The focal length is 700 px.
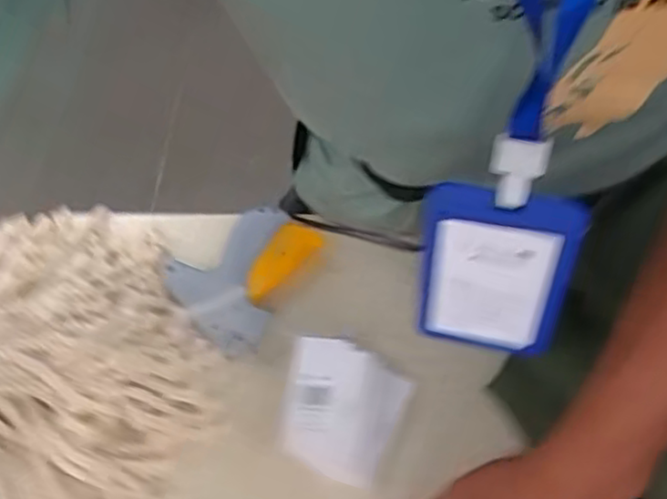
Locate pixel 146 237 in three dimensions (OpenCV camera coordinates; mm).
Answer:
(-148, -10, 553)

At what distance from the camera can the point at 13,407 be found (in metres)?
0.441

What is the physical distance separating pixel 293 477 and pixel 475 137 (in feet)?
0.834

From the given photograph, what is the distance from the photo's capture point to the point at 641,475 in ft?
1.116

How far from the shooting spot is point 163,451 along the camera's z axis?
0.453m

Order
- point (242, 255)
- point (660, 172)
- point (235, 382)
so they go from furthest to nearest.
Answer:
point (242, 255)
point (235, 382)
point (660, 172)

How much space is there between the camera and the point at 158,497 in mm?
439

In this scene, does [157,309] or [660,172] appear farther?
[157,309]

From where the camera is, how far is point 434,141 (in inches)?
14.23

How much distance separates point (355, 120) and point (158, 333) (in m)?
0.226

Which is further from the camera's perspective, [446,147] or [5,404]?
[5,404]

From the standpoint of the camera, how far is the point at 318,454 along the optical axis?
0.430 metres

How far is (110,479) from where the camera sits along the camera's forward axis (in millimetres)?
438

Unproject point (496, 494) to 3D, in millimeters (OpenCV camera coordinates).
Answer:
(89, 134, 381)

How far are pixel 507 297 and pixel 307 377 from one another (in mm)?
166

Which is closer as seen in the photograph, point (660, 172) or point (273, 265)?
point (660, 172)

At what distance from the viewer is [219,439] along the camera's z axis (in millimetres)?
463

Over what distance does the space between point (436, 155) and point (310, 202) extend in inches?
8.75

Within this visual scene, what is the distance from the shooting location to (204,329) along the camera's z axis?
0.493 m

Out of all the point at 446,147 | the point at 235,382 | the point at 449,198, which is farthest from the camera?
the point at 235,382

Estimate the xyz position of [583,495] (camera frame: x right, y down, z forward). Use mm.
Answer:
(124, 122, 347)

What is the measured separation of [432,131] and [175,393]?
9.79 inches

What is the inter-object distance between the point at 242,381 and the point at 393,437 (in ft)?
0.360
